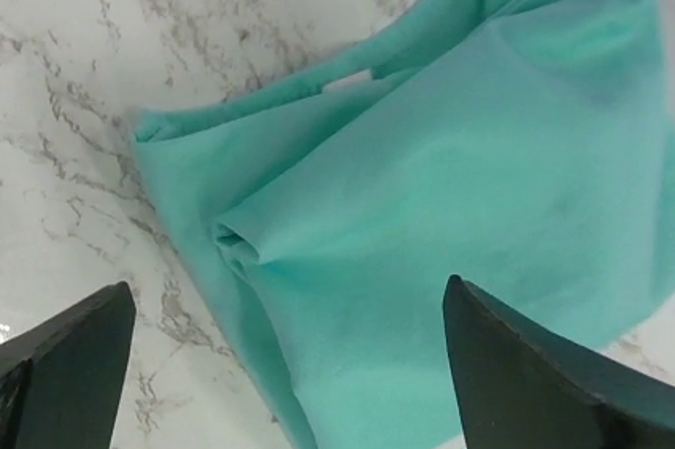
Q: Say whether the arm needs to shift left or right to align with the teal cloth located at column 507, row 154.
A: right
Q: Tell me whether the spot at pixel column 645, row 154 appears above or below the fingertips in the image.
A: above
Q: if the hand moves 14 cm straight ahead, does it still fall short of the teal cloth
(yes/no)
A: no
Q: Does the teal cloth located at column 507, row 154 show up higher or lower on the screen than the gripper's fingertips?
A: higher
